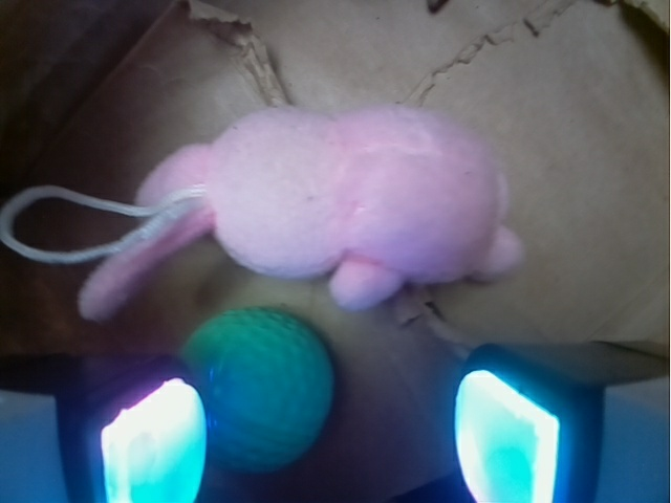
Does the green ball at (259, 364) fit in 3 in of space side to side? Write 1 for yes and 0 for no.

1

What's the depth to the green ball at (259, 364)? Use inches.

2.9

